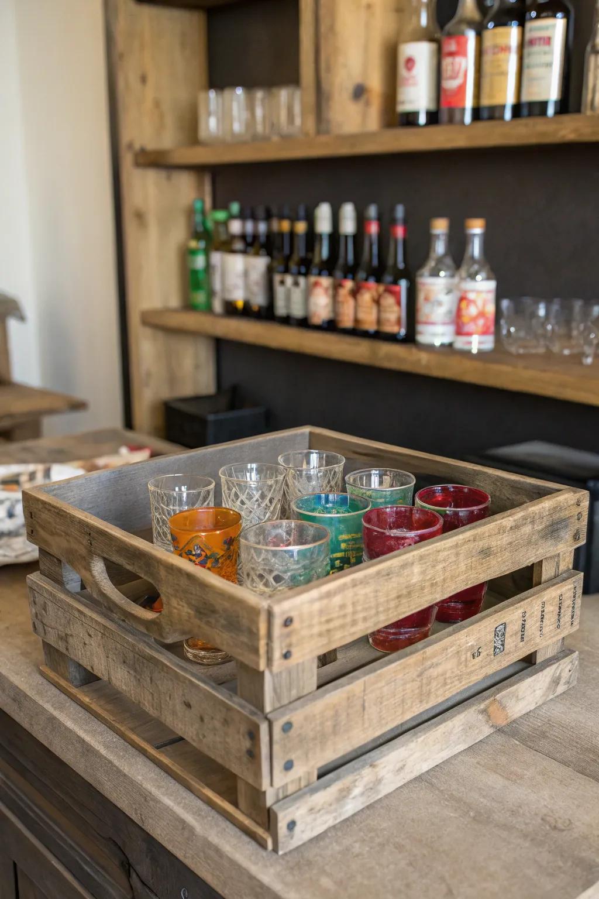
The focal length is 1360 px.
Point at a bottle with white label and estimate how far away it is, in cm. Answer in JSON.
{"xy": [475, 294], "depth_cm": 243.8}
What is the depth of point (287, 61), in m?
3.088
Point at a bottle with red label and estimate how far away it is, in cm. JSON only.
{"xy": [396, 286], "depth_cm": 264.2}
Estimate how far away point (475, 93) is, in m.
2.403
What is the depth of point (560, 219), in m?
2.500
